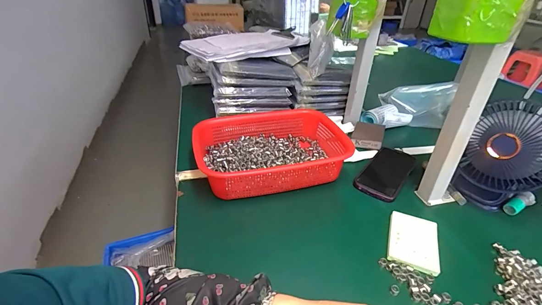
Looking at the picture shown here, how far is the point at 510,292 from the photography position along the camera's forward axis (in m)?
0.37

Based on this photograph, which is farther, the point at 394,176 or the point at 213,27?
the point at 213,27

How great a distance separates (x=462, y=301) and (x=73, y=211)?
1914 mm

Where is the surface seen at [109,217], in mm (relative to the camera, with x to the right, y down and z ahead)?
(-975, 389, 1723)

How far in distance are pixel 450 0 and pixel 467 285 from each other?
0.36 metres

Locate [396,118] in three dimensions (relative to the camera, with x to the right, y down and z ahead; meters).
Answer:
(0.330, -0.088, 0.749)

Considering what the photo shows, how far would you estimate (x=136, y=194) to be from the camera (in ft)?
5.79

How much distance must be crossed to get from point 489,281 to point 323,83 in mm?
503

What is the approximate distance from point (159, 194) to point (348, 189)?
1521 millimetres

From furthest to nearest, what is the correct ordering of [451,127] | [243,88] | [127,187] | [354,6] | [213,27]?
[127,187], [213,27], [243,88], [354,6], [451,127]

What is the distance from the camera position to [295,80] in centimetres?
72.8

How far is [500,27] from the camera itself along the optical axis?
1.094 feet

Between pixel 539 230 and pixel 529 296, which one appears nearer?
pixel 529 296

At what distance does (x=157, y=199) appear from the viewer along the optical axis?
1.79 meters

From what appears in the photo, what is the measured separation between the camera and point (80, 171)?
1800 mm

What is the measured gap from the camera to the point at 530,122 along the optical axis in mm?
459

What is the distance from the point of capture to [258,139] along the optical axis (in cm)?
62.9

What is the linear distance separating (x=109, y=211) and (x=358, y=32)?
67.41 inches

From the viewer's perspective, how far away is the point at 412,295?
36.6 cm

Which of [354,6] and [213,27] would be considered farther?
[213,27]

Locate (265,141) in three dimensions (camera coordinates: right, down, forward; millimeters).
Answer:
(-12, -25, 632)

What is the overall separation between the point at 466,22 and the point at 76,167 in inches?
81.26

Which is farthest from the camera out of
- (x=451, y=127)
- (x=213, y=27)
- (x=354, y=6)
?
(x=213, y=27)
